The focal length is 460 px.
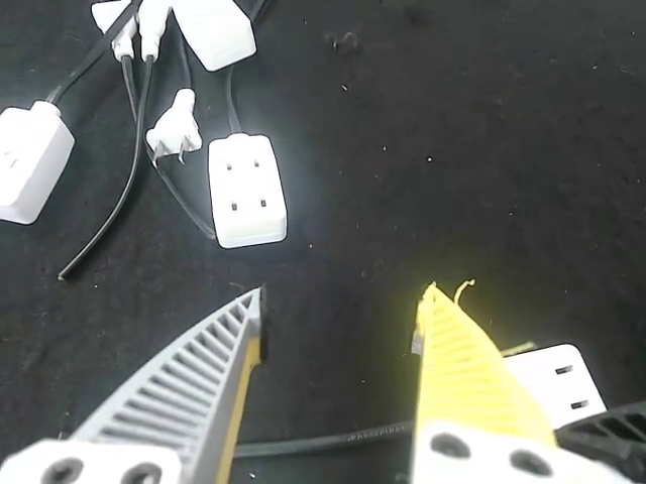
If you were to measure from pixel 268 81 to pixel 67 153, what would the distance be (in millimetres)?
111

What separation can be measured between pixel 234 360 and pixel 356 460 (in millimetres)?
94

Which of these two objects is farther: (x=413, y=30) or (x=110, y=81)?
(x=413, y=30)

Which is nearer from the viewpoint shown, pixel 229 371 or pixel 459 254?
pixel 229 371

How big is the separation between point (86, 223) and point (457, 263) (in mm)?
167

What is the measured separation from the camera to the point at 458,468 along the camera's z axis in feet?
0.228

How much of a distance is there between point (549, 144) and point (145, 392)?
0.234 m

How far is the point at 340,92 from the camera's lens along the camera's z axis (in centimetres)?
25.6

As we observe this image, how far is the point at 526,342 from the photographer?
188 mm

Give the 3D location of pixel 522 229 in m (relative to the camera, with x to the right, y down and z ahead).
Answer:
(0.099, -0.003, 0.215)

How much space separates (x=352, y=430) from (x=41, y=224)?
0.160m

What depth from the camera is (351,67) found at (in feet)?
0.875

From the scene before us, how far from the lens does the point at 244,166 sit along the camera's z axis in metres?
0.203

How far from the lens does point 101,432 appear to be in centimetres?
7.6

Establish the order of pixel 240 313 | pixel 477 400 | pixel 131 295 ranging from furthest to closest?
1. pixel 131 295
2. pixel 240 313
3. pixel 477 400

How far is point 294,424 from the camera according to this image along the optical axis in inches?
6.68

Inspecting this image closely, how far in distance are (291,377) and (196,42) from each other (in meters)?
0.182

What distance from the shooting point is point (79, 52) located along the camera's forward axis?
10.36 inches

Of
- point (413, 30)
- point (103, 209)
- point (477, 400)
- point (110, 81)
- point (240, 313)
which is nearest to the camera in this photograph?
point (477, 400)

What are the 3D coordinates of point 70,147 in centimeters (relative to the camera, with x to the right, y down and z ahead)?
(-11.3, -4.1, 21.7)

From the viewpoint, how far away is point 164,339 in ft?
0.599

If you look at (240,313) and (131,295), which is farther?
(131,295)

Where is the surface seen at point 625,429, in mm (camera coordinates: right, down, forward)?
(67, 41, 97)
